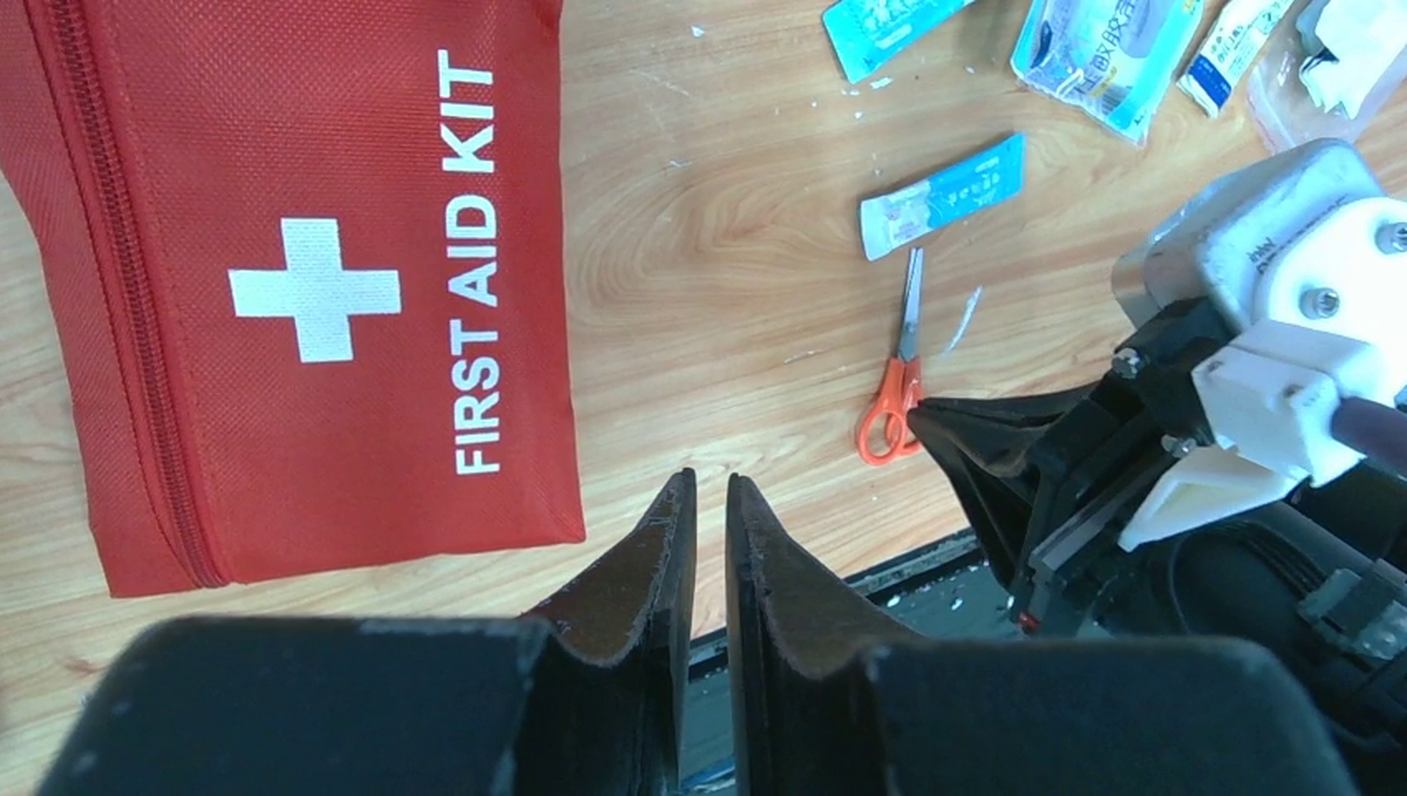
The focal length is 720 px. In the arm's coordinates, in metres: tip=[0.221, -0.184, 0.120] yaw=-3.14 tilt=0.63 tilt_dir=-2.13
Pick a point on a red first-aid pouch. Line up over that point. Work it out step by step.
Red first-aid pouch: pixel (281, 158)
Spot straight below the gripper: (591, 343)
Gap right in the picture ~ -0.078 m
Gap up in the picture ~ 0.063 m
Picture right, in the arm's axes = (cos(yaw), sin(yaw)) = (cos(-3.14), sin(-3.14)) = (-1.000, -0.002)
Picture up, in the arm's axes = (-sin(yaw), cos(yaw)) = (0.002, -1.000)
Move = gap right * picture right + gap up * picture up = -0.078 * (-1.000, -0.002) + 0.063 * (0.002, -1.000) = (0.078, -0.063) m
New position = tip + move = (0.221, -0.184) + (0.078, -0.063) = (0.299, -0.247) m
Distance to move = sqrt(0.078**2 + (-0.063)**2) = 0.100 m
Lined up already (within 0.02 m)? 0.100 >= 0.02, so no
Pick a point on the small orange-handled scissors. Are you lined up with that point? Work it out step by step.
Small orange-handled scissors: pixel (901, 388)
Spot straight below the gripper: (591, 343)
Gap right in the picture ~ 0.131 m
Gap up in the picture ~ -0.031 m
Picture right, in the arm's axes = (cos(yaw), sin(yaw)) = (cos(-3.14), sin(-3.14)) = (-1.000, -0.002)
Picture up, in the arm's axes = (-sin(yaw), cos(yaw)) = (0.002, -1.000)
Move = gap right * picture right + gap up * picture up = 0.131 * (-1.000, -0.002) + (-0.031) * (0.002, -1.000) = (-0.131, 0.031) m
New position = tip + move = (0.221, -0.184) + (-0.131, 0.031) = (0.090, -0.153) m
Distance to move = sqrt((-0.131)**2 + 0.031**2) = 0.135 m
Lined up (within 0.02 m)? 0.135 >= 0.02, so no
